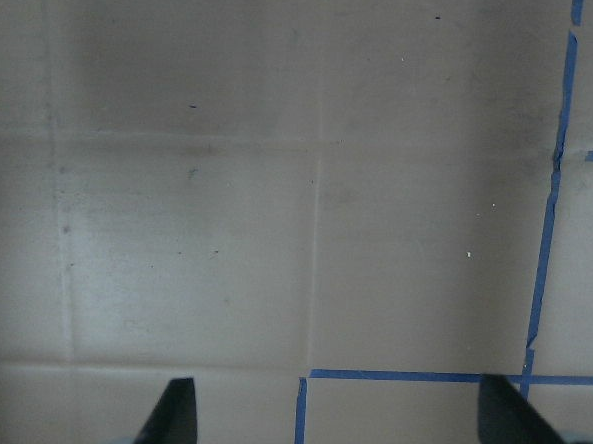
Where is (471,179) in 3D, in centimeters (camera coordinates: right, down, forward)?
(17.1, -4.1, 45.2)

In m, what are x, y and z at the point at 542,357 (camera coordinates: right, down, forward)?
(0.260, 0.143, 0.489)

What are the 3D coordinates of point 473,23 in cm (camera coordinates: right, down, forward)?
(16.3, -18.2, 42.5)

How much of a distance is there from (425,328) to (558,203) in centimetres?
18.1

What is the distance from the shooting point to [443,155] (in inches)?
17.63

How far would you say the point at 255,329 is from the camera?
0.483 meters

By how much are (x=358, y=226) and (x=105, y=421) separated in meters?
0.344

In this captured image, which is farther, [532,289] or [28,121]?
[532,289]

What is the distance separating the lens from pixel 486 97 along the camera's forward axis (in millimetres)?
437

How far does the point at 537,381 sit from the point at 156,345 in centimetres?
40.5

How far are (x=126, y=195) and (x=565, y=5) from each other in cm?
44.8

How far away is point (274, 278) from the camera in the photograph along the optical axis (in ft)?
1.549

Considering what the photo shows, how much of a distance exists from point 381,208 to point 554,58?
8.34 inches

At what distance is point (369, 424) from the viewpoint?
0.504 metres

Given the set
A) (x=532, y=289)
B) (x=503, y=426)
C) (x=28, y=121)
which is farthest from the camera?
(x=532, y=289)

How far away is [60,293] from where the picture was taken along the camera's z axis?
0.474 metres

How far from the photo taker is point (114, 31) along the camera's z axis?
16.76 inches

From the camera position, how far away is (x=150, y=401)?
1.637 ft

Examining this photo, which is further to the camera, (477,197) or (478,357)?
(478,357)

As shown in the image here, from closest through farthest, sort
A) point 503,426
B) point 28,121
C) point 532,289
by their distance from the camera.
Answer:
point 503,426
point 28,121
point 532,289

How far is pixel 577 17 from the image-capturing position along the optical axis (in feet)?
1.389

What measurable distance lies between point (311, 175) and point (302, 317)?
14.7 centimetres

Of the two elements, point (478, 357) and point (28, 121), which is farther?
point (478, 357)
